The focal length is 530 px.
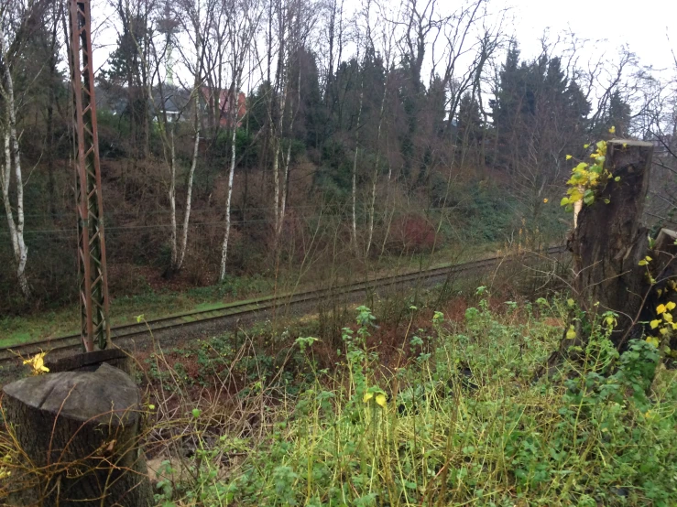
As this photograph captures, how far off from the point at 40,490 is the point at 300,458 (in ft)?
4.78

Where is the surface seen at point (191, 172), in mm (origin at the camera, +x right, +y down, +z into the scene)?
(-5161, -2855, 18672)

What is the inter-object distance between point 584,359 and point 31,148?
64.5ft

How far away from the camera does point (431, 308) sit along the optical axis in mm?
12922

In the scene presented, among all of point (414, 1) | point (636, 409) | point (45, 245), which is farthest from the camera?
point (414, 1)

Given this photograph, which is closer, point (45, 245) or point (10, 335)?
point (10, 335)

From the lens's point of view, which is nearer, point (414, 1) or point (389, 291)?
point (389, 291)

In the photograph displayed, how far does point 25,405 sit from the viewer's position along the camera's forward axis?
234cm

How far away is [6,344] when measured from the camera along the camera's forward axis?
40.8ft

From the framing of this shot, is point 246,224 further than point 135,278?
Yes

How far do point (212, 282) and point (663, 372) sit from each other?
1703cm

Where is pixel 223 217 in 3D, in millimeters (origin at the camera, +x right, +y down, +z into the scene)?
(-4891, -1533, 22469)

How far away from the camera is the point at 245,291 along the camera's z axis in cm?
1898

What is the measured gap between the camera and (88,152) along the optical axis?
3.73 meters

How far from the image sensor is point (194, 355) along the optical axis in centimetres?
1103

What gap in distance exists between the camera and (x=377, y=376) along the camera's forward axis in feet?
20.9

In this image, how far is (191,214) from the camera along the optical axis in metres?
22.0

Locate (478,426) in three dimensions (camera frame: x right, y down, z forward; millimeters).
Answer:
(987, 1222, 3732)

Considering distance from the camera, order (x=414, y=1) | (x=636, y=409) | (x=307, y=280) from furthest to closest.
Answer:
(x=414, y=1)
(x=307, y=280)
(x=636, y=409)

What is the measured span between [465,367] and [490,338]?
44 centimetres

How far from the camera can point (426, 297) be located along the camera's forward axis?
13742 mm

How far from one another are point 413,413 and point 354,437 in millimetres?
760

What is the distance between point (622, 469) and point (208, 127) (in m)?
22.6
